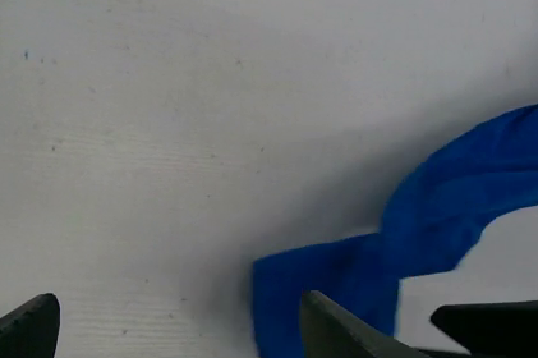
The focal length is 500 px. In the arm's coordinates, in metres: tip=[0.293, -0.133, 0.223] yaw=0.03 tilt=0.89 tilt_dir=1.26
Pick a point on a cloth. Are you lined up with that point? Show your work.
Cloth: at (445, 216)
Spot straight below the gripper: (73, 248)
Gap right in the picture ≈ 0.300 m
Gap up in the picture ≈ 0.022 m
Picture right, in the arm's axes = (cos(yaw), sin(yaw)) = (cos(0.03), sin(0.03)) = (1.000, 0.030)
Picture up, in the arm's axes = (-sin(yaw), cos(yaw)) = (-0.030, 1.000)
Move = gap right × picture right + gap up × picture up = 0.300 × (1.000, 0.030) + 0.022 × (-0.030, 1.000) = (0.299, 0.031) m
Target = tip + move = (0.293, -0.133) + (0.299, 0.031) = (0.592, -0.102) m
Distance to move = √(0.299² + 0.031²) = 0.301 m
Lined up (within 0.02 m)? 0.301 ≥ 0.02, so no
